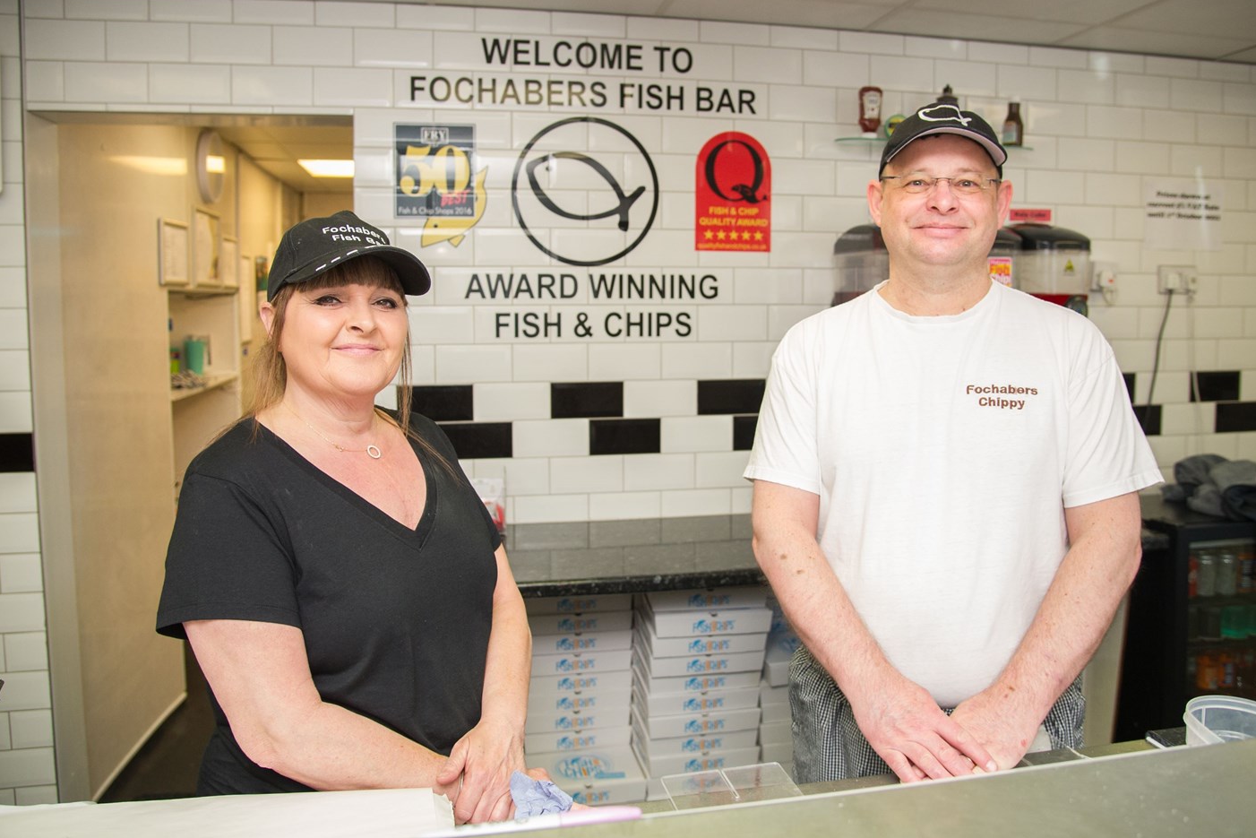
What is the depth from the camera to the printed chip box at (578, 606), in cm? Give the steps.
Edges: (526, 607), (631, 602)
Real size across the view ≈ 34.9 cm
Apparent size = sqrt((631 - 526)^2 + (607 - 602)^2) = 105 px
Focal length ≈ 850 px
Distance = focal length * real size / apparent size = 850 * 34.9 / 105 = 282.5 cm
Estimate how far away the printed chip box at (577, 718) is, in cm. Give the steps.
Edges: (526, 722), (629, 716)
Real size across the view ≈ 34.3 cm
Apparent size = sqrt((629 - 526)^2 + (722 - 716)^2) = 103 px
Distance = focal length * real size / apparent size = 850 * 34.3 / 103 = 283.1 cm
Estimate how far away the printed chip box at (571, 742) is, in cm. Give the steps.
Edges: (525, 745), (629, 735)
Real size across the view ≈ 35.3 cm
Apparent size = sqrt((629 - 525)^2 + (745 - 735)^2) = 104 px
Distance = focal length * real size / apparent size = 850 * 35.3 / 104 = 288.5 cm
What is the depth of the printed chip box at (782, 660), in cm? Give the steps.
Edges: (786, 633), (772, 687)
Real size across the view ≈ 18.6 cm
Apparent size = sqrt((786 - 772)^2 + (687 - 633)^2) = 56 px
Distance = focal length * real size / apparent size = 850 * 18.6 / 56 = 282.3 cm
